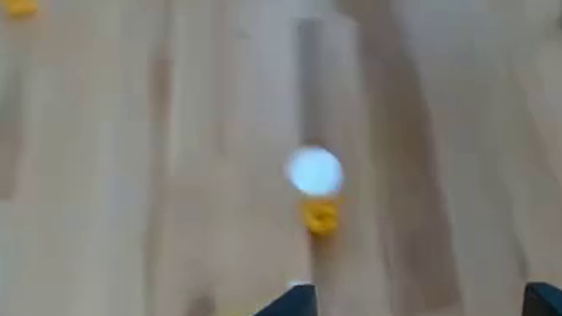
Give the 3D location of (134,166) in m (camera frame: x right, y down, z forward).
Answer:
(-0.092, 0.007, 0.378)

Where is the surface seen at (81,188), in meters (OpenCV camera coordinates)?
(-0.123, 0.021, 0.374)

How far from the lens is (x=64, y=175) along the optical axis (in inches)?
14.98

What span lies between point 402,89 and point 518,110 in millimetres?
82

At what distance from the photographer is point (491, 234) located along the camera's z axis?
1.069 ft

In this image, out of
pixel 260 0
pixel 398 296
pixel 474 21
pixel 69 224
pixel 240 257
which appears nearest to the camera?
pixel 398 296

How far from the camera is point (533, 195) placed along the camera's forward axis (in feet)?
1.101

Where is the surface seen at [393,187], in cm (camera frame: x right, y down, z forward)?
(7.3, 1.9, 35.0)

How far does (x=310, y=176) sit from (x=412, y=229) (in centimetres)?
8.6

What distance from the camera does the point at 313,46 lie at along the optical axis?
41.4 centimetres

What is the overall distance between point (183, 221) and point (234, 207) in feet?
0.105

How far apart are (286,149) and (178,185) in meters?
0.072

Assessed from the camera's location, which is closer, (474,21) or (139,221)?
(139,221)

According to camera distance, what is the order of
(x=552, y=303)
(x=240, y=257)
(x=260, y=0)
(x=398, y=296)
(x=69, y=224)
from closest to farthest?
(x=552, y=303)
(x=398, y=296)
(x=240, y=257)
(x=69, y=224)
(x=260, y=0)

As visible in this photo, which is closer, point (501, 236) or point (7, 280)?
point (501, 236)

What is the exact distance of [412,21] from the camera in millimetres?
418

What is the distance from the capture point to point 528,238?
322mm

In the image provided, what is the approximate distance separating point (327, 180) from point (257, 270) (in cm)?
8.1

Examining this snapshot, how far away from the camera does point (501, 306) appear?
30.3cm

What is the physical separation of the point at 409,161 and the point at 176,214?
0.497ft

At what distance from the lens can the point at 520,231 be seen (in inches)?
12.76

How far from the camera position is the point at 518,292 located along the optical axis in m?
0.305

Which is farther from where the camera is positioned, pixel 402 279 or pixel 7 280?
pixel 7 280
